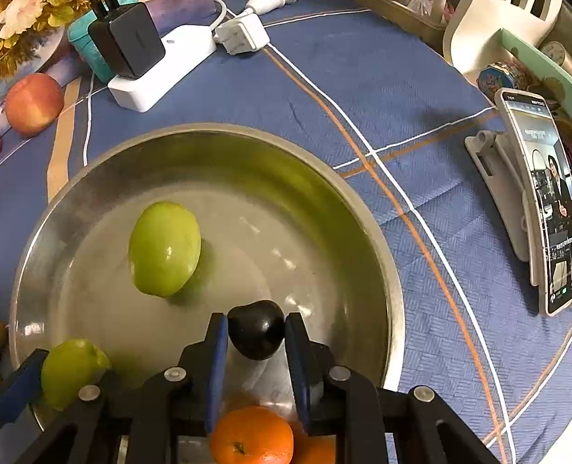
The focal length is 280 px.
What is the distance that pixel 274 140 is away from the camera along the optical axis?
6.10 inches

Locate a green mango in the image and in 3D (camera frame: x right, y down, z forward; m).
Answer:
(164,248), at (-0.058, 0.008, 0.127)

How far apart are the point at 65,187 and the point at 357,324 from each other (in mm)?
203

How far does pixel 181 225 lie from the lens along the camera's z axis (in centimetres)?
13.4

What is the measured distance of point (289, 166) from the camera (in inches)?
6.08

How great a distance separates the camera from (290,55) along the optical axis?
9.46 inches

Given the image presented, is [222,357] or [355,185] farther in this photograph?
[355,185]

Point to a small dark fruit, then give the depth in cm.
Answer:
(256, 335), 11.6 cm

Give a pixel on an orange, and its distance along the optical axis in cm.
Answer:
(251, 443), 9.4 cm

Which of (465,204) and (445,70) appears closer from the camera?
(465,204)

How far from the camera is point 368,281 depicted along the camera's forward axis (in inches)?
5.16

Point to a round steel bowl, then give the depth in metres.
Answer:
[346,190], 0.140 metres

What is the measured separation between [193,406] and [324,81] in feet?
0.809

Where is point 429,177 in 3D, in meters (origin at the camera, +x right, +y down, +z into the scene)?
(0.104, -0.040, 0.181)

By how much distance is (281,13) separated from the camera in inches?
11.29

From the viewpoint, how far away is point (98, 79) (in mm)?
252

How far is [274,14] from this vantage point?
0.286 metres

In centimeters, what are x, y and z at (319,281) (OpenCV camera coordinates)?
(1.8, 2.7, 15.2)

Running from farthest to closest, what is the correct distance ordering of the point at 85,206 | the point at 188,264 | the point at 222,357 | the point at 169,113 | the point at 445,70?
the point at 445,70, the point at 169,113, the point at 85,206, the point at 188,264, the point at 222,357

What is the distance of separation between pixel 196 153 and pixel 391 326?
5.82 inches

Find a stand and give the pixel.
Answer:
(505, 190)

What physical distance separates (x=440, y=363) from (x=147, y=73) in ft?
1.020
